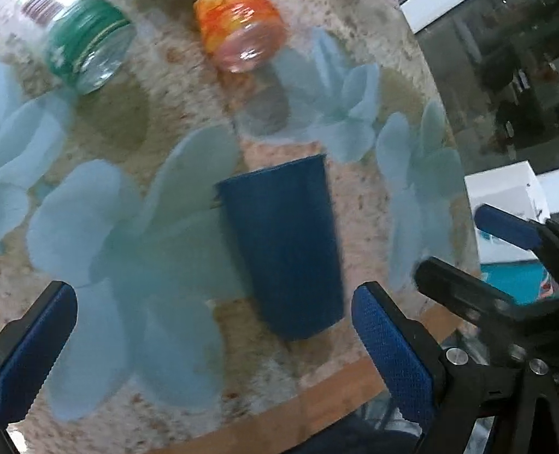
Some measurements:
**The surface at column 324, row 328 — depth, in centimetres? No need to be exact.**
22 centimetres

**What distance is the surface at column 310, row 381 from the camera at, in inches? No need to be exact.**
11 inches

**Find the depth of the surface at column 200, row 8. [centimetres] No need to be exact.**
21 centimetres

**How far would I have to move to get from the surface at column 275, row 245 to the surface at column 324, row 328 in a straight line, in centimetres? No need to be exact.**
7 centimetres

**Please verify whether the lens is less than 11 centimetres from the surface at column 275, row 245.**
No

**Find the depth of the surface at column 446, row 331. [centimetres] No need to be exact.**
38 centimetres

